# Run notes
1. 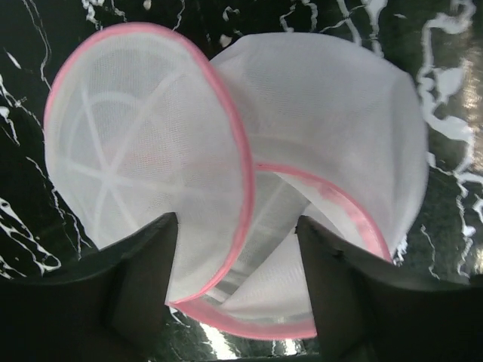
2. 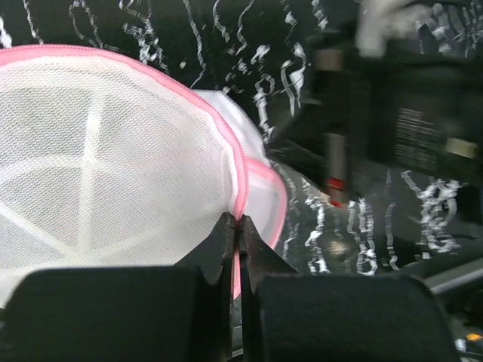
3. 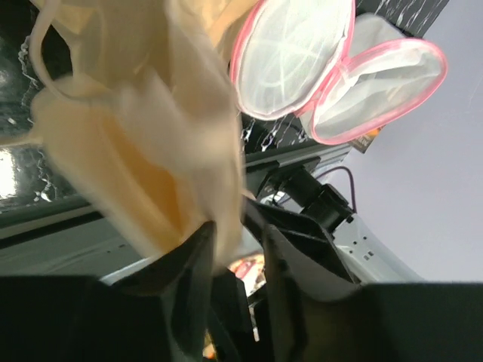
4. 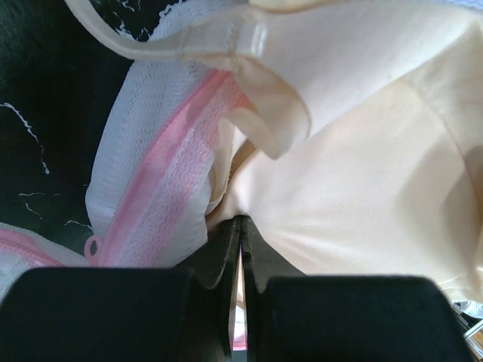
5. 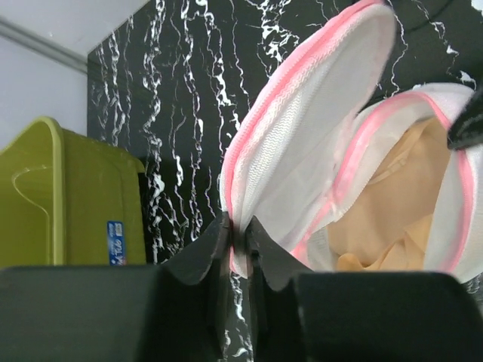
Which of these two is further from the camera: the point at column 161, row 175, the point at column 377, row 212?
the point at column 161, row 175

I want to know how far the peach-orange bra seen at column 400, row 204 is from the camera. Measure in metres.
~0.28 meters

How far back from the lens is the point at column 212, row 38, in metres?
~0.50 meters

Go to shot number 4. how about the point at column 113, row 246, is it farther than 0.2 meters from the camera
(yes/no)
no

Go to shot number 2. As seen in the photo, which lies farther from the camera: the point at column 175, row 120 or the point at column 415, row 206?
the point at column 415, row 206

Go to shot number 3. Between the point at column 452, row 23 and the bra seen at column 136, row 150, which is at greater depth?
the point at column 452, row 23

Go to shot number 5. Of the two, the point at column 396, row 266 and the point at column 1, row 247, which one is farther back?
the point at column 1, row 247

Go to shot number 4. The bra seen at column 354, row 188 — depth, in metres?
~0.14 meters

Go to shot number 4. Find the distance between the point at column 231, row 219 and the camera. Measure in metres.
~0.14 meters

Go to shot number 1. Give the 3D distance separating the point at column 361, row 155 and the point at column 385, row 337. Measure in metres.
~0.11 meters

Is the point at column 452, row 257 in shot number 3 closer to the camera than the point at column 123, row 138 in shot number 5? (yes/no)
no

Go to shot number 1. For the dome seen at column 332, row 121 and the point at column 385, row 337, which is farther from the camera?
the dome seen at column 332, row 121

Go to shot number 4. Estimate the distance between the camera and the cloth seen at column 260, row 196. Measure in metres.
~0.13 meters

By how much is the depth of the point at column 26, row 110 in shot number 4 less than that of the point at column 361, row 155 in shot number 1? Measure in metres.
0.07 meters

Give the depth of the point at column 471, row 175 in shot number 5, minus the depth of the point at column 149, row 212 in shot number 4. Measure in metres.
0.07 meters

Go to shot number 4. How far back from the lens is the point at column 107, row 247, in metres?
~0.11 meters

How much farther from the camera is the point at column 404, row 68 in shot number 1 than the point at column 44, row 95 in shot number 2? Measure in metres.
0.04 meters

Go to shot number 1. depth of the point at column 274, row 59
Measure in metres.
~0.14 meters

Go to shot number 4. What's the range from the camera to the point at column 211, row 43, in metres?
~0.09 meters

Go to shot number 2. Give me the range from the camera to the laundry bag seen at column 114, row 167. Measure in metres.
~0.14 meters

